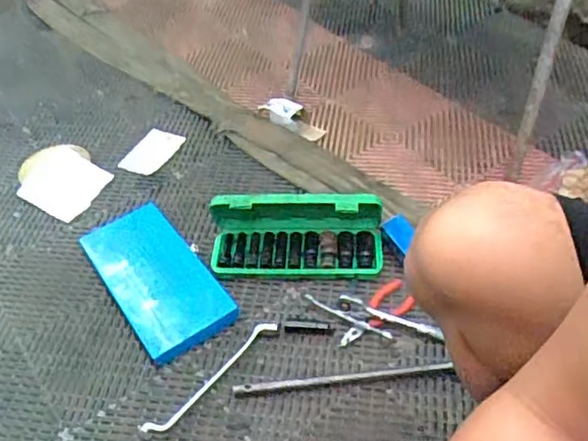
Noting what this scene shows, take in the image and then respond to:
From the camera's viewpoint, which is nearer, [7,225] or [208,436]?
[208,436]

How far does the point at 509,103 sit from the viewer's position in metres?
1.27

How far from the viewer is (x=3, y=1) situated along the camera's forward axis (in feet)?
6.17

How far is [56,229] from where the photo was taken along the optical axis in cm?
117.7

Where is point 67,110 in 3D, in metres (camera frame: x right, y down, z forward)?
(-0.549, -0.267, 1.459)

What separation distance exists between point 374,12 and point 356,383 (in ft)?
3.44

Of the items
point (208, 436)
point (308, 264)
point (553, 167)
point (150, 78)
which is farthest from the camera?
point (150, 78)

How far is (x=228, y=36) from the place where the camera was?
1.75 meters

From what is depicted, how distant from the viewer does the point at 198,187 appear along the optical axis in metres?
1.24

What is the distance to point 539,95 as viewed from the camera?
3.392 ft

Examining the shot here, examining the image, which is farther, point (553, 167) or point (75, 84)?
point (75, 84)

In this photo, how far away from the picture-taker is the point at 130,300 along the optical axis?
100.8 centimetres

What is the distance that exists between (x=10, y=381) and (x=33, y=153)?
590 mm

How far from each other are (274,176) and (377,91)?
49.2cm

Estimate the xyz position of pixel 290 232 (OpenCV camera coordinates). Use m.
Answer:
(-0.006, 0.021, 1.073)

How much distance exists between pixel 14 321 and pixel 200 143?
0.54 meters

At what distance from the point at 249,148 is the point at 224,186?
0.358ft

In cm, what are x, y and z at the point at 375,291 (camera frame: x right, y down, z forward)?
(13.6, 12.0, 100.9)

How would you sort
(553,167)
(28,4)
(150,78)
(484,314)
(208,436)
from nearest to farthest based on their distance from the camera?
(484,314) < (208,436) < (553,167) < (150,78) < (28,4)

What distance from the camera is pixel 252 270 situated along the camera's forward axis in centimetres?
102.6

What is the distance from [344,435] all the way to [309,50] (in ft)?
3.64

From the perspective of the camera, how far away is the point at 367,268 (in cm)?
102.1

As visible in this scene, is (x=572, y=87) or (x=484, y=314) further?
(x=572, y=87)
